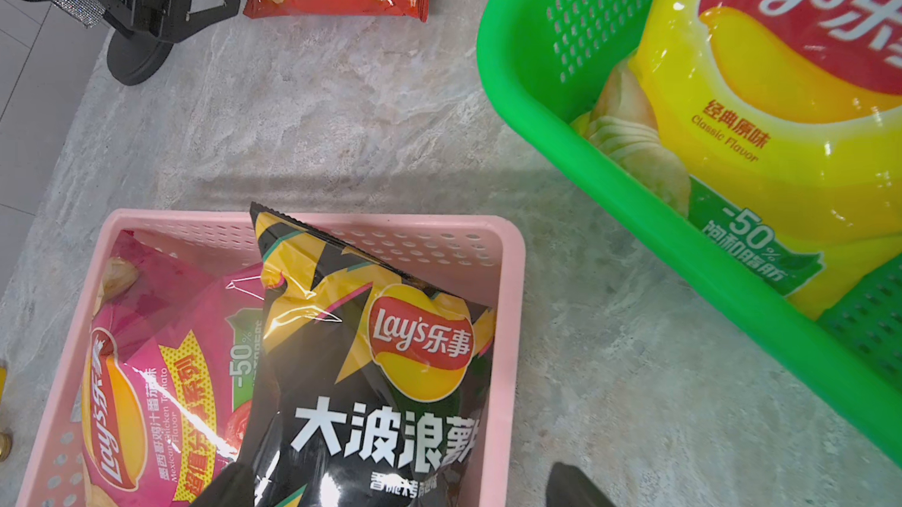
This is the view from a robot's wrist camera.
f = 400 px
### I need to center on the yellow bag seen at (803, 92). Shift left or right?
Right.

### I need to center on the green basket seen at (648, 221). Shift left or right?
Right.

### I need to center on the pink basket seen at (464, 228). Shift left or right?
Right.

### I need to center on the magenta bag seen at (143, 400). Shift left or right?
Left.

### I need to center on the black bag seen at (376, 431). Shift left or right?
Left.

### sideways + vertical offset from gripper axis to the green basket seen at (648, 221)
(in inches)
4.0 inches to the right; 1.0 inches up.

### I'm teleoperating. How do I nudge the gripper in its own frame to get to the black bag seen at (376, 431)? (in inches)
0.5 inches to the left; 2.2 inches down; 2.4 inches forward.

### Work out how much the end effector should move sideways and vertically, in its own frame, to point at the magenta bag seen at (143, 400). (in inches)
5.9 inches to the left; 3.4 inches down.

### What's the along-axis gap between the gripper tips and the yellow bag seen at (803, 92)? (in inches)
About 3.6 inches.

